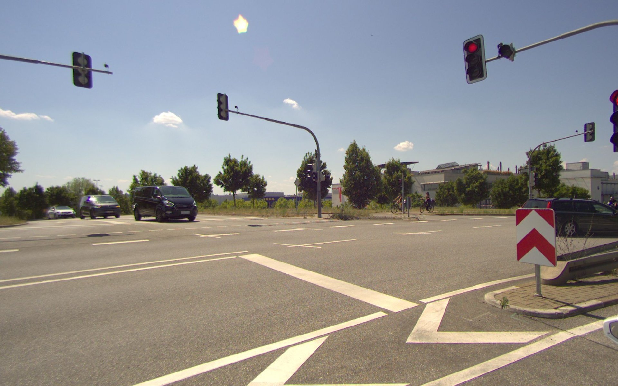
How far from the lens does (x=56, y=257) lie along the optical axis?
657 cm

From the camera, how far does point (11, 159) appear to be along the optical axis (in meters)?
26.3

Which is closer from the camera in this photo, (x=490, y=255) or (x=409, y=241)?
(x=490, y=255)

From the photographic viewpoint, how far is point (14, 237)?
30.7 feet

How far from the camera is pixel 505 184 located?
54924mm

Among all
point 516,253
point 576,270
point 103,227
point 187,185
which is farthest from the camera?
point 187,185

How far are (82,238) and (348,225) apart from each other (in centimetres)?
987

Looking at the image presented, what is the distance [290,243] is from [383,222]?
330 inches

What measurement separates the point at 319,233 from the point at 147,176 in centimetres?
5905

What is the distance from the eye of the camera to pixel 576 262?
214 inches

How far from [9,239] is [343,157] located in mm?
33689

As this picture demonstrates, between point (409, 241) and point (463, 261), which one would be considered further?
point (409, 241)

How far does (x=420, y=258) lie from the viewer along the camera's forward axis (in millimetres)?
7351

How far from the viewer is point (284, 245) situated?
8.75 metres

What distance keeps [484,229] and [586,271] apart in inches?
336

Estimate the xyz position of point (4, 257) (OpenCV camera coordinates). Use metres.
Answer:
(-6.42, 1.24, 6.63)

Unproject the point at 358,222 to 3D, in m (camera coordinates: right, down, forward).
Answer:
(2.39, 1.30, 16.04)

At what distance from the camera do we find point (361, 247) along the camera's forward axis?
8594mm

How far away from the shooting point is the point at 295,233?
11.2 metres

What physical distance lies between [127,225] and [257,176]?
43.5m

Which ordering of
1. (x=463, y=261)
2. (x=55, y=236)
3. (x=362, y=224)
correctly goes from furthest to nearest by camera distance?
(x=362, y=224)
(x=55, y=236)
(x=463, y=261)

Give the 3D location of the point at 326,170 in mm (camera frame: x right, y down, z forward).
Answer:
(2279, -3478, 46839)
